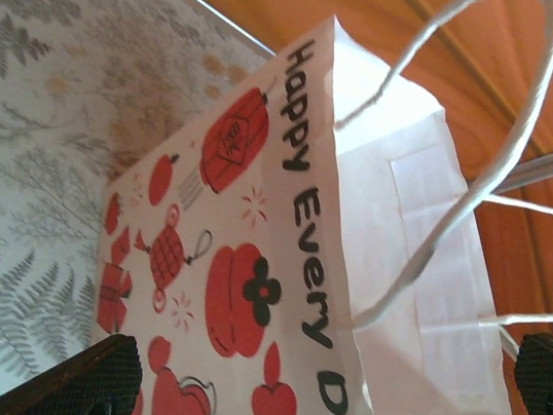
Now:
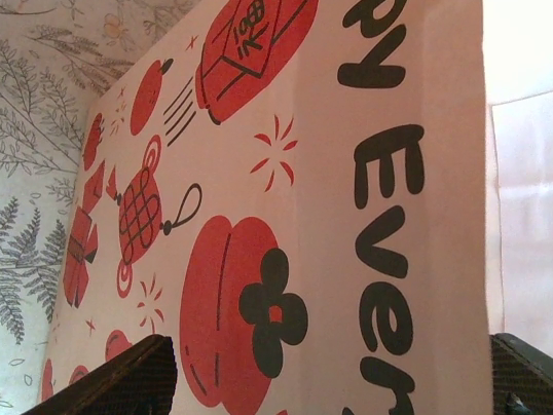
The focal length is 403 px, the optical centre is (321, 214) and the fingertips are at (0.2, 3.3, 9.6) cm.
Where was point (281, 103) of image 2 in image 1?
[254, 179]
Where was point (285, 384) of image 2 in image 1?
[272, 326]
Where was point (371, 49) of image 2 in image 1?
[296, 153]
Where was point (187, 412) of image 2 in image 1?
[215, 366]
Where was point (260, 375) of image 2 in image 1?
[258, 327]
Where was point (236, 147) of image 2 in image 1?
[231, 205]
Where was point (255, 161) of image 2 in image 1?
[243, 212]
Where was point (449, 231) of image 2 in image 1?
[328, 229]
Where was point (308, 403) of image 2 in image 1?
[285, 330]
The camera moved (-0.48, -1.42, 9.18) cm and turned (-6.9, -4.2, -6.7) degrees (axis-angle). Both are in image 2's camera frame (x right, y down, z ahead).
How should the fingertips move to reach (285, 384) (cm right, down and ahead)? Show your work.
Same point in image 1: (272, 326)
Lens distortion: small
With the camera's turn undone = (272, 326) rotated by (6.9, 4.2, 6.7) degrees = (293, 270)
Shift in y = 270 − 384 = -114 px
Pixels from centre = 270 − 214 = 56 px
Depth = (focal length × move down − pixels from centre × move ahead) / shift = (403 × (-1.42) − 56 × 9.18) / (-114) = (-572.26 − 514.08) / (-114) = -1086.34 / (-114) = 9.5 cm
Right of the camera = (x − centre x) × depth / focal length = (285 − 321) × 9.5 / 403 = -0.8 cm
Down from the camera = (y − centre y) × depth / focal length = (384 − 214) × 9.5 / 403 = 4.0 cm
Offset = (right, down, depth) − fingertips = (-0.8, 4.0, 9.5) − (0.2, 3.3, 9.6) = (-1.0, 0.7, -0.1) cm
Between the fingers? yes
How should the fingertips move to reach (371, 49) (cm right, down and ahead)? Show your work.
Same point in image 1: (296, 153)
Lens distortion: small
With the camera's turn undone = (296, 153) rotated by (6.9, 4.2, 6.7) degrees = (336, 102)
Shift in y = 102 − 49 = 53 px
Pixels from centre = 102 − 214 = -112 px
Depth = (focal length × move down − pixels from centre × move ahead) / shift = (403 × (-1.42) − (-112) × 9.18) / 53 = (-572.26 − (-1028.16)) / 53 = 455.9 / 53 = 8.6 cm
Right of the camera = (x − centre x) × depth / focal length = (371 − 321) × 8.6 / 403 = 1.1 cm
Down from the camera = (y − centre y) × depth / focal length = (49 − 214) × 8.6 / 403 = -3.5 cm
Offset = (right, down, depth) − fingertips = (1.1, -3.5, 8.6) − (0.2, 3.3, 9.6) = (0.9, -6.8, -1.0) cm
Between the fingers? no
